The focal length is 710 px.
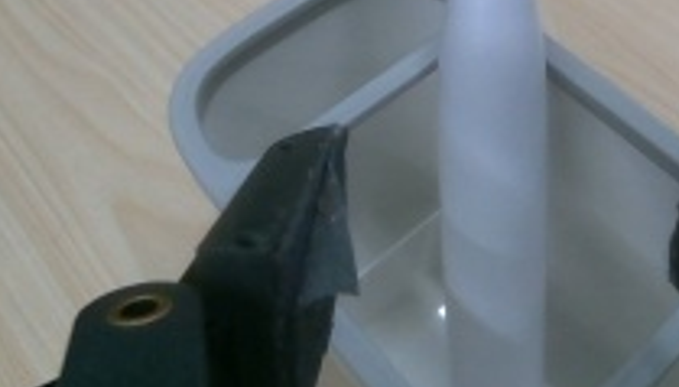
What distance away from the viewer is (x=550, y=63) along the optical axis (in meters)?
0.148

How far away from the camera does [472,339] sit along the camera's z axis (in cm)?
16.5

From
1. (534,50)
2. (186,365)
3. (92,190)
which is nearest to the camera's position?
(186,365)

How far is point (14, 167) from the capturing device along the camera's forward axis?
299 mm

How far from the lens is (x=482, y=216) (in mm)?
151

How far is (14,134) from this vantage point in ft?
1.007

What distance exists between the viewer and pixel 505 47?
13.5 cm

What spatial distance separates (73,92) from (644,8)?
249 millimetres

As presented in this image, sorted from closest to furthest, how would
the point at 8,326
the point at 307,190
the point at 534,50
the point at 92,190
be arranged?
the point at 307,190
the point at 534,50
the point at 8,326
the point at 92,190

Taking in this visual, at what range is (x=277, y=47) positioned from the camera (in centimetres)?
17.2

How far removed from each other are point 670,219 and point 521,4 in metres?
0.058

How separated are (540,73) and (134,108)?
0.206 meters

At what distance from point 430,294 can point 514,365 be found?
0.063m

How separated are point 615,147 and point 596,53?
0.153 m

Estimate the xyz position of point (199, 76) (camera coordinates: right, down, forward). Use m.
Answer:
(-0.030, -0.026, 0.160)

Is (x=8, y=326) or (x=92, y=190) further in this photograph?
(x=92, y=190)

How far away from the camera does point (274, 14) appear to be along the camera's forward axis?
6.58 inches

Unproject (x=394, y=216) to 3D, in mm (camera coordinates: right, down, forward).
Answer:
(16, 6, 200)

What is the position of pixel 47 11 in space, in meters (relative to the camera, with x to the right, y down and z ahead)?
(-0.131, -0.084, 0.340)

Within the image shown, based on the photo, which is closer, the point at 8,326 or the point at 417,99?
the point at 417,99

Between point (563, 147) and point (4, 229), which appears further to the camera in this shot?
point (4, 229)

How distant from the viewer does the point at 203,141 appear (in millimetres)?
151

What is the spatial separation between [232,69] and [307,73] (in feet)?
0.070
